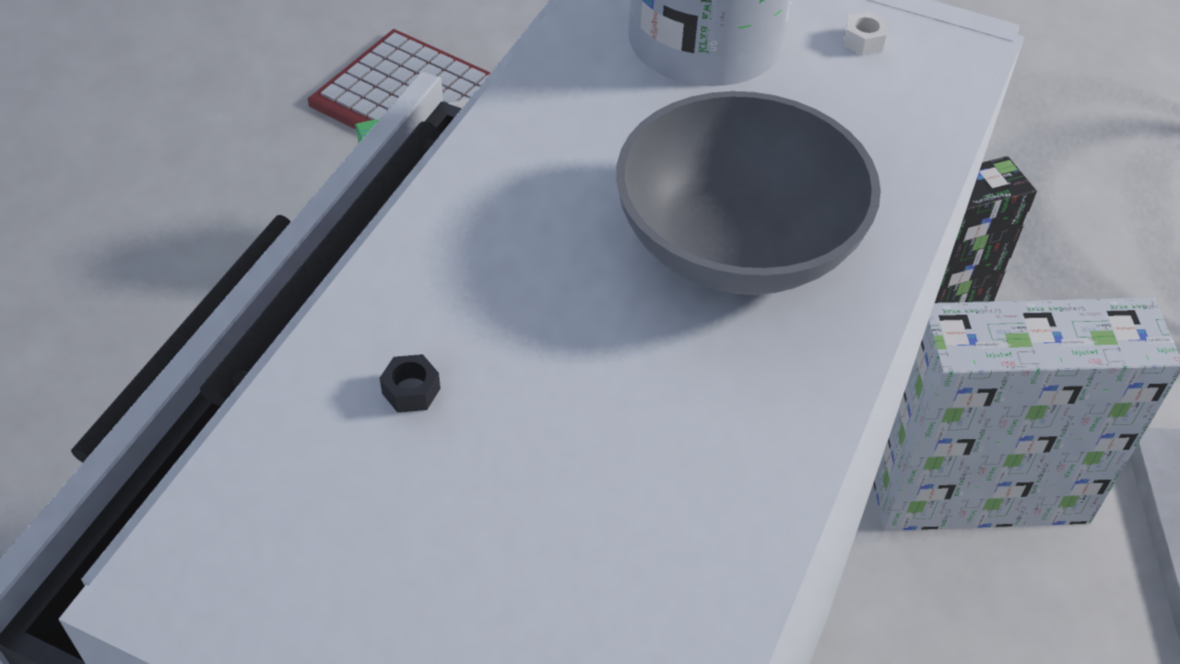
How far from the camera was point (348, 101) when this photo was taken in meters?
1.242

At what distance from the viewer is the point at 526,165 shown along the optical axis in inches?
19.11

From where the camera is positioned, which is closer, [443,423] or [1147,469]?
[443,423]

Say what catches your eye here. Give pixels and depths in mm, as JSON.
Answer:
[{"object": "nut", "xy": [409, 371], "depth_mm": 418}, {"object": "bowl", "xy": [747, 191], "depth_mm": 473}]

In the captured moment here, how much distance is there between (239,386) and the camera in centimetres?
43.5

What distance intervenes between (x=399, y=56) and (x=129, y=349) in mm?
403

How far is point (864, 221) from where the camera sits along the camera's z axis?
0.428m

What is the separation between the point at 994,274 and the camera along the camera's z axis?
1.043 m

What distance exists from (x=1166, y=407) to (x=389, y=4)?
33.02 inches

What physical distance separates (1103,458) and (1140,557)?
104 mm

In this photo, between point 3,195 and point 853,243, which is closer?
point 853,243

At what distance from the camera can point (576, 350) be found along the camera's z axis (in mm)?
430

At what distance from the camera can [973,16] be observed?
548 millimetres

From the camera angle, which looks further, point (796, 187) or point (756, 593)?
point (796, 187)

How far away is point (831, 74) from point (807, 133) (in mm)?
67

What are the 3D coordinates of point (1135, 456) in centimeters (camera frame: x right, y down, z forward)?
(41.7, 9.5, 101.1)

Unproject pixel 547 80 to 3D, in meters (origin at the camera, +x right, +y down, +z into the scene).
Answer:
(-0.017, -0.098, 0.516)

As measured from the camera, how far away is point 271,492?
15.45 inches
